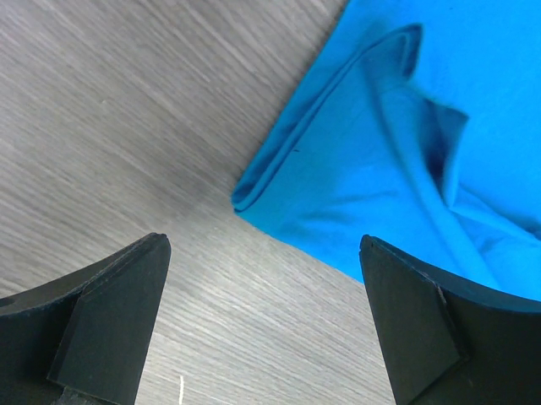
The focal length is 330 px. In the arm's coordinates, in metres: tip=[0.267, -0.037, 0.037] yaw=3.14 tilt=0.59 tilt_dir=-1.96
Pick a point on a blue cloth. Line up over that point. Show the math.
Blue cloth: at (404, 141)
Going straight down, the gripper lands at: (253, 225)
Error right in the picture ≈ 0.081 m
Error up in the picture ≈ 0.041 m
Picture right, in the arm's axes = (cos(yaw), sin(yaw)) = (cos(3.14), sin(3.14)) = (-1.000, 0.002)
Picture up, in the arm's axes = (-sin(yaw), cos(yaw)) = (-0.002, -1.000)
Move = error right × picture right + error up × picture up = 0.081 × (-1.000, 0.002) + 0.041 × (-0.002, -1.000) = (-0.081, -0.041) m
Goal = tip + move = (0.267, -0.037) + (-0.081, -0.041) = (0.186, -0.078) m
Length of the move = √((-0.081)² + (-0.041)²) = 0.091 m
Lined up before moving (within 0.02 m)? 0.091 ≥ 0.02, so no
